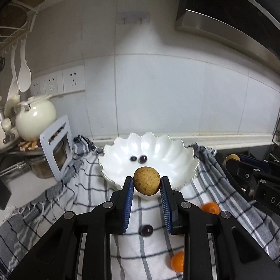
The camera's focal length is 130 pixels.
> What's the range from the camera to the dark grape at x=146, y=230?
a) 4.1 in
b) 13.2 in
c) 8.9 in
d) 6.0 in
c) 8.9 in
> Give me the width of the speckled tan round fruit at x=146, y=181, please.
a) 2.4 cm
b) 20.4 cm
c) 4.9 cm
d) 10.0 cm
a) 2.4 cm
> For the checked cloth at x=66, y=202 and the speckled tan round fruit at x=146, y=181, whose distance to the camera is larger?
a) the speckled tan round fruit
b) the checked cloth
b) the checked cloth
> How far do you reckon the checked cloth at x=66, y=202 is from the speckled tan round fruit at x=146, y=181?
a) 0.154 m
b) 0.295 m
b) 0.295 m
